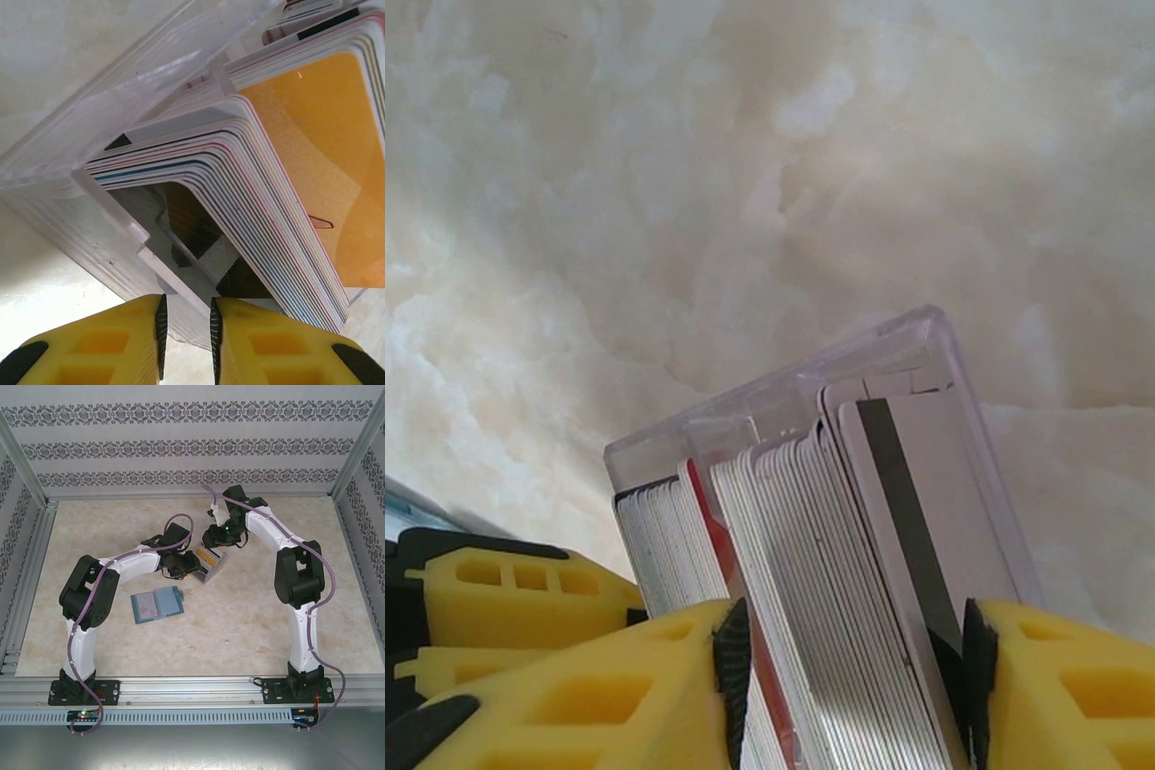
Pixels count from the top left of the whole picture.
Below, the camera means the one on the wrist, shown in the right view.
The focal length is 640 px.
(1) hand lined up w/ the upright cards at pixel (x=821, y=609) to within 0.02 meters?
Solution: Yes.
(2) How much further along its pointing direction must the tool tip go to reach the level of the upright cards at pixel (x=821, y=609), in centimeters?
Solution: 1
